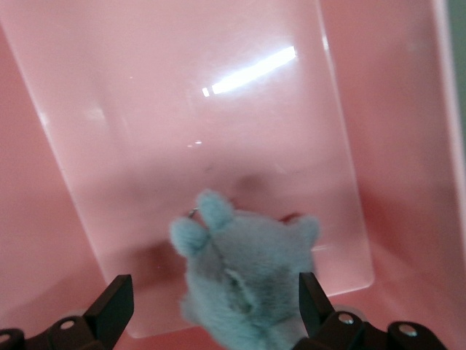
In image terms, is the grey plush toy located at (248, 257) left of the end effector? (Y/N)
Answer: N.
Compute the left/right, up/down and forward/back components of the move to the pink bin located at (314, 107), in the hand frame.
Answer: 6.9 centimetres to the right, then 10.4 centimetres up, then 4.9 centimetres forward.
